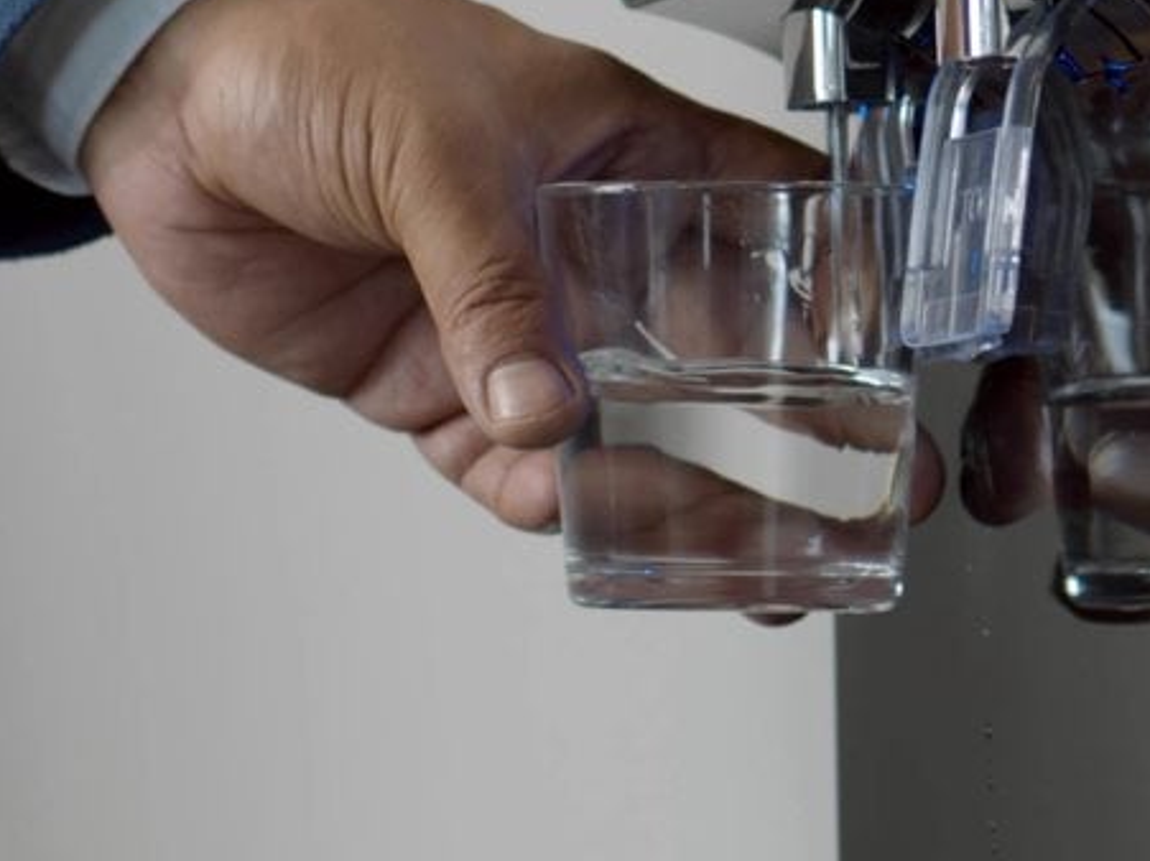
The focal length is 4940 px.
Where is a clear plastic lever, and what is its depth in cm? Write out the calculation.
Position in the image: (993, 202)
Opposite edges: (970, 357), (1044, 1)
Span in pixels = √((1044 - 970)² + (357 - 1)²) = 364 px
Physical span ≈ 7.1 cm
Depth = focal length · physical span / span in pixels = 4940 · 7.1 / 364 = 96.4 cm
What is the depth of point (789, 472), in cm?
97.9
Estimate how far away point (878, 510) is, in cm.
98.6
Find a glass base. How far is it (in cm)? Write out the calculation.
Position in the image: (730, 587)
Opposite edges: (567, 582), (901, 594)
Span in pixels = √((901 - 567)² + (594 - 582)²) = 334 px
Physical span ≈ 6.6 cm
Depth = focal length · physical span / span in pixels = 4940 · 6.6 / 334 = 97.6 cm
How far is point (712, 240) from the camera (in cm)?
98.0
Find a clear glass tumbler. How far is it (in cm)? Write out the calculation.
Position in the image: (733, 391)
Opposite edges: (707, 182), (763, 610)
Span in pixels = √((763 - 707)² + (610 - 182)²) = 432 px
Physical span ≈ 8.6 cm
Depth = focal length · physical span / span in pixels = 4940 · 8.6 / 432 = 98.3 cm
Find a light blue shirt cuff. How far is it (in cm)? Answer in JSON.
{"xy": [113, 34], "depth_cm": 115.8}
